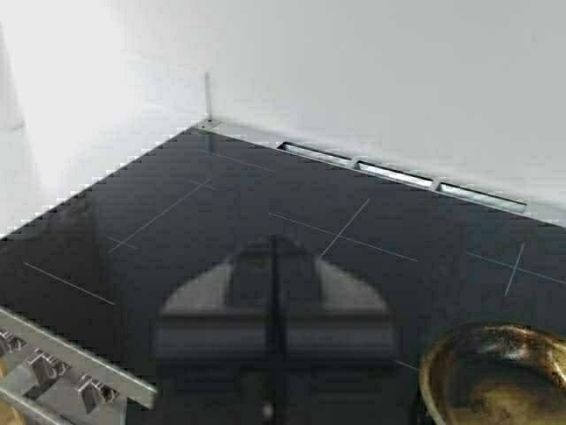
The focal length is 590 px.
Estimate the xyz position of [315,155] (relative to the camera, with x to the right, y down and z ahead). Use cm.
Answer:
(5.3, -13.0, 100.8)

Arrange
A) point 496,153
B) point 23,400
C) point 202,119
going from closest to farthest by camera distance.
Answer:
point 23,400, point 496,153, point 202,119

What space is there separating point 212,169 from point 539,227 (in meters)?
0.50

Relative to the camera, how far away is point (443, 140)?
3.061 ft

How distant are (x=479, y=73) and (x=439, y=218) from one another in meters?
0.22

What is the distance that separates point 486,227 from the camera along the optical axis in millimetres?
857

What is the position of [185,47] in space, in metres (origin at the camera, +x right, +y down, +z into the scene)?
(-0.173, -0.323, 1.038)

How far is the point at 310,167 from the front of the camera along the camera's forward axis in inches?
38.19

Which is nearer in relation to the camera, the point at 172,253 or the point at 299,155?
the point at 172,253

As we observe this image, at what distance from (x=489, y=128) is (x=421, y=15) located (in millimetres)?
197

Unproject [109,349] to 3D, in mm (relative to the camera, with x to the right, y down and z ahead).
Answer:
(-186, 125, 631)

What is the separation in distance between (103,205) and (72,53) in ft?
1.47

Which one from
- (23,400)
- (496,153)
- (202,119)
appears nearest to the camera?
(23,400)

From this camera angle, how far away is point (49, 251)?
76.4 centimetres

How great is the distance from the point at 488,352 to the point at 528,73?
0.41m

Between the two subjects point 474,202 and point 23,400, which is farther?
point 474,202

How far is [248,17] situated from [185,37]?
0.13 metres

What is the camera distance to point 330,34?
918 mm

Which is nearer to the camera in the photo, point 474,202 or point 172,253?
point 172,253

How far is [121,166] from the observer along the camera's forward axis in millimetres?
942

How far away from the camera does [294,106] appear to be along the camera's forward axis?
39.77 inches

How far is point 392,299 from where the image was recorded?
0.72m

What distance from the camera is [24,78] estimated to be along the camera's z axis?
3.947ft
